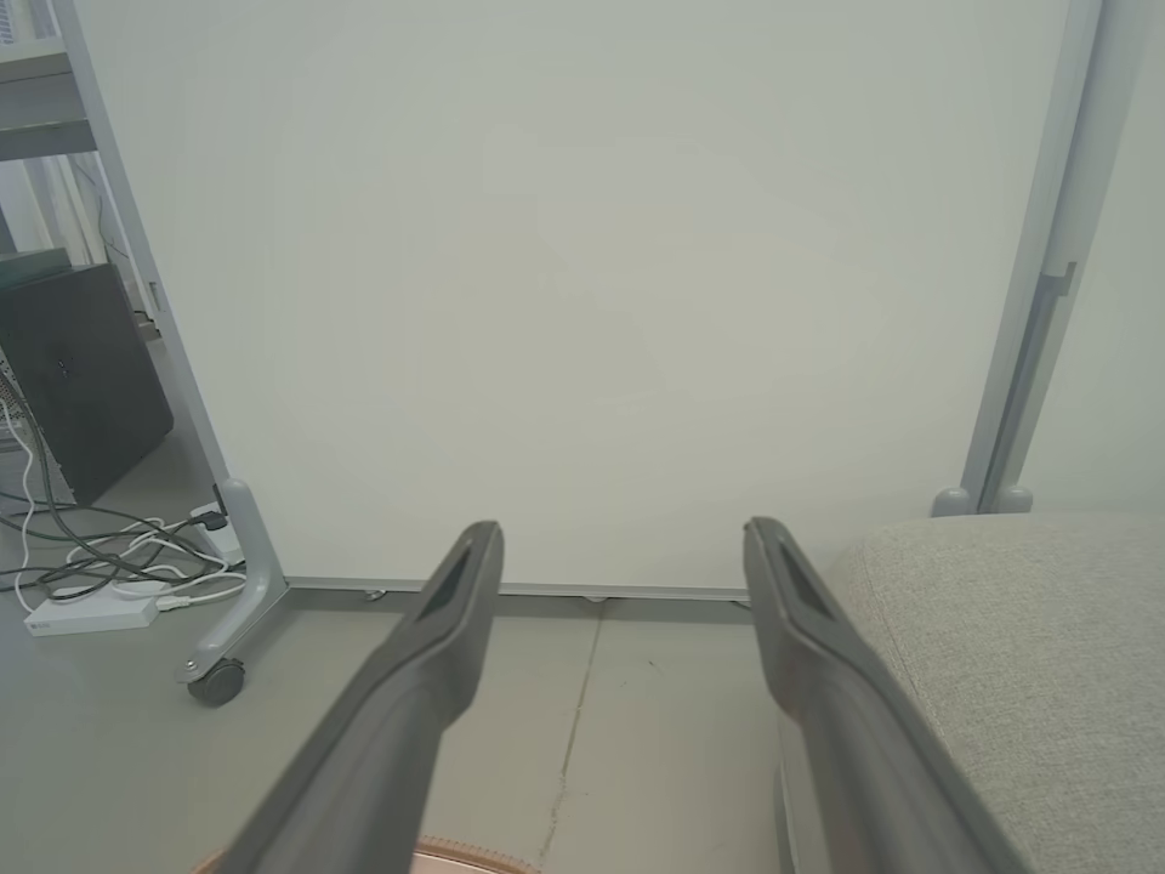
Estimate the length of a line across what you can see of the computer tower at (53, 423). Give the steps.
Real span ≈ 45.8 cm
Edges: (0, 289), (85, 504)
Span in pixels = √((85 - 0)² + (504 - 289)²) = 231 px
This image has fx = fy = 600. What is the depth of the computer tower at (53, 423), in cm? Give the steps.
Distance = focal length × real span / span in pixels = 600 × 45.8 / 231 = 119.0 cm
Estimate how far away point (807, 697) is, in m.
0.077
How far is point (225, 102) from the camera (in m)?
0.591
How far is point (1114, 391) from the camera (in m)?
0.654
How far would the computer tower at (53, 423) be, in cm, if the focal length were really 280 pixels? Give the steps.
Distance = focal length × real span / span in pixels = 280 × 45.8 / 231 = 55.5 cm
